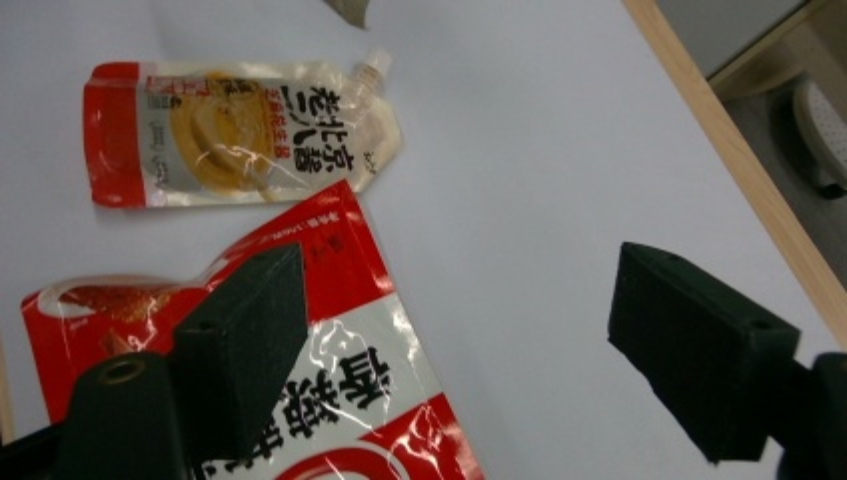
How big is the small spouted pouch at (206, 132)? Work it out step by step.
Actual span ~ 16.1 cm
Edges: (85, 137), (396, 125)
Apparent span = sqrt((396 - 85)**2 + (137 - 125)**2) = 311 px
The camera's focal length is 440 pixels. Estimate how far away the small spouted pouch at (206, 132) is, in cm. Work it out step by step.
Depth = focal length * actual span / apparent span = 440 * 16.1 / 311 = 22.8 cm
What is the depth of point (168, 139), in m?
0.213
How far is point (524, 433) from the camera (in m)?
0.235
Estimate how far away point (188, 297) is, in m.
0.184
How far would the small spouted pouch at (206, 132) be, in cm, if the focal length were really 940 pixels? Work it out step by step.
Depth = focal length * actual span / apparent span = 940 * 16.1 / 311 = 48.7 cm
